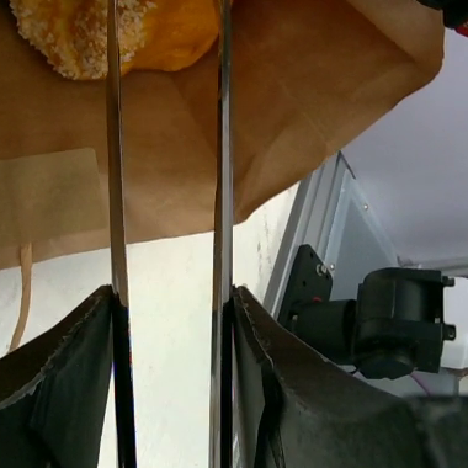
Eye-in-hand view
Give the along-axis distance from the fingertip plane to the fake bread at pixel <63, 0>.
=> 179 mm
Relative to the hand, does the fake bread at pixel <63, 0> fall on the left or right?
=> Left
